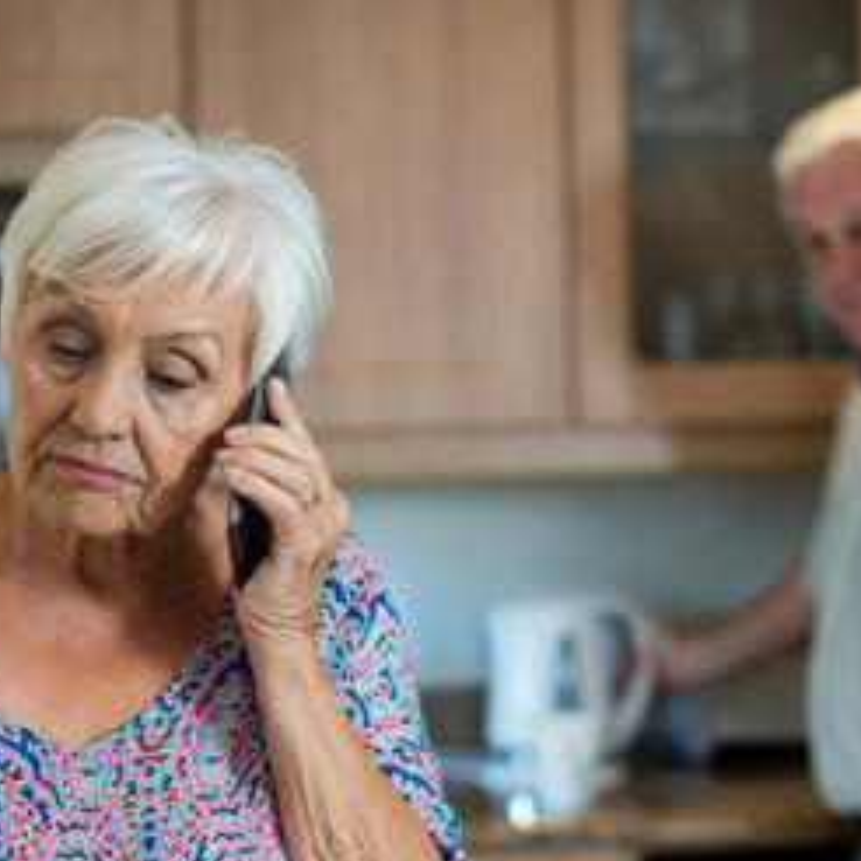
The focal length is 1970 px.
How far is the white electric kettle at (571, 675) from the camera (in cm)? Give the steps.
Opposite edges: (487, 676), (656, 675)
True size ≈ 22.8 cm
Size in the image = √((656 - 487)² + (676 - 675)²) = 169 px
Depth = focal length · true size / size in the image = 1970 · 22.8 / 169 = 265.8 cm
